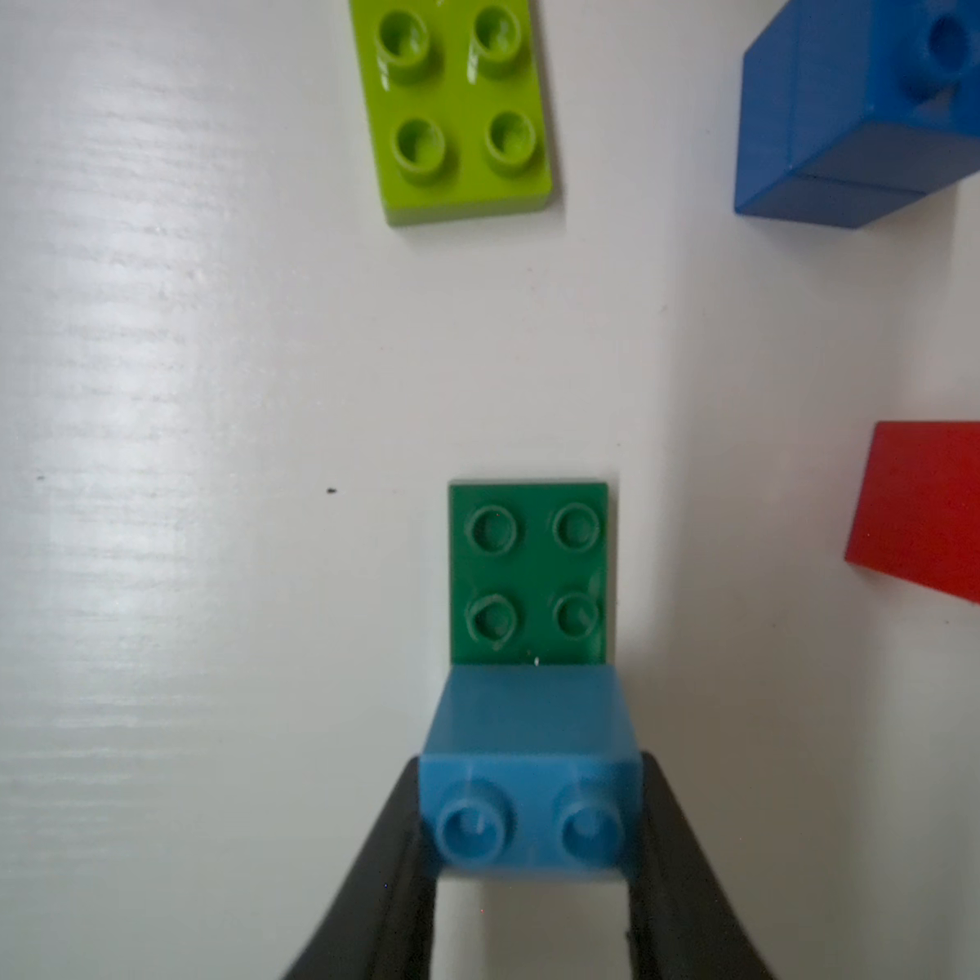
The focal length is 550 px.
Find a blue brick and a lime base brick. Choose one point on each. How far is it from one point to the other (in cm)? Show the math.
Blue brick: pixel (530, 760), depth ≈ 7.3 cm
Lime base brick: pixel (448, 55), depth ≈ 9.5 cm
Difference in the image plane ≈ 10.4 cm
Depth difference = 9.5 - 7.3 = 2.2 cm
Total distance = sqrt(difference in the image plane^2 + depth difference^2) = sqrt(10.4^2 + 2.2^2) = 10.6 cm
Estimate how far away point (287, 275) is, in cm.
10.2
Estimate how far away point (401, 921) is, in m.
0.062
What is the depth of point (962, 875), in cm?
14.5
